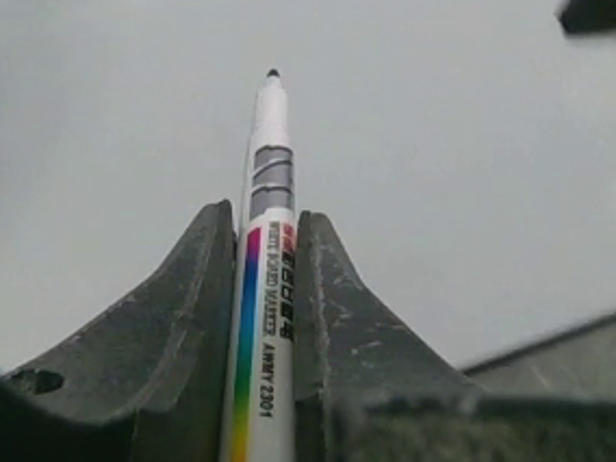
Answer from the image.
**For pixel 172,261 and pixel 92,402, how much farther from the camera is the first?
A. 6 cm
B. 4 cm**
B.

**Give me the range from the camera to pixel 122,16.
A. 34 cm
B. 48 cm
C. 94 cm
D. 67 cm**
A.

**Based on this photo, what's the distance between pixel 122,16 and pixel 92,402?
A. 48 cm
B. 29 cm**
B.

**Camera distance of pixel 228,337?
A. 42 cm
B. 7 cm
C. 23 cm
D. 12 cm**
D.

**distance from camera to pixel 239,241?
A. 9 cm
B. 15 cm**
B.

